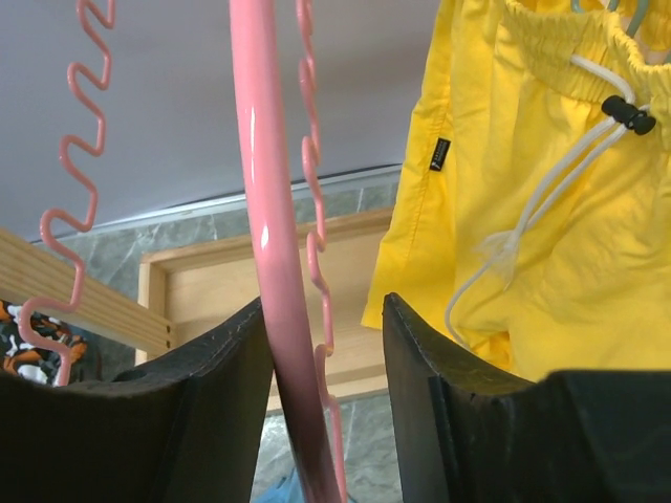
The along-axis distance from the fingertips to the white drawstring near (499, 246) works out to 10.2 cm.
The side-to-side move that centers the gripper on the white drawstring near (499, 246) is 11.2 cm to the right.
